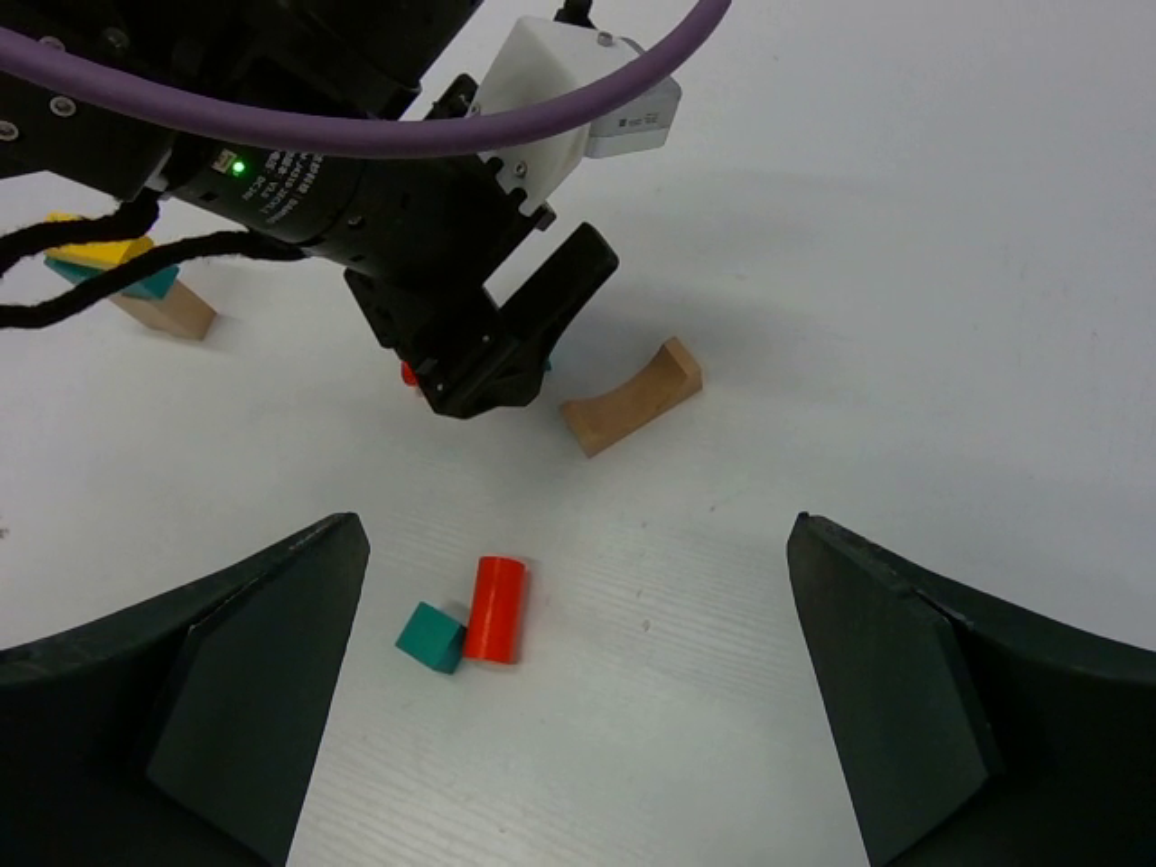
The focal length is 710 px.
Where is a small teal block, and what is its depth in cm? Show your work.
Location: (430, 636)
Edges: (407, 623), (461, 655)
Size in pixels = √((461 − 407)² + (655 − 623)²) = 63 px
Real size ≈ 3.1 cm
Depth = focal length × real size ÷ size in pixels = 710 × 3.1 ÷ 63 = 34.9 cm
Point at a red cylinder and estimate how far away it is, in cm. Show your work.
Location: (499, 587)
Edges: (489, 662), (504, 558)
Size in pixels = √((504 − 489)² + (662 − 558)²) = 105 px
Real size ≈ 4.9 cm
Depth = focal length × real size ÷ size in pixels = 710 × 4.9 ÷ 105 = 33.1 cm
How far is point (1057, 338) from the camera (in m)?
0.361
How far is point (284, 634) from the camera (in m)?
0.111
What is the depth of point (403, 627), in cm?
37.1
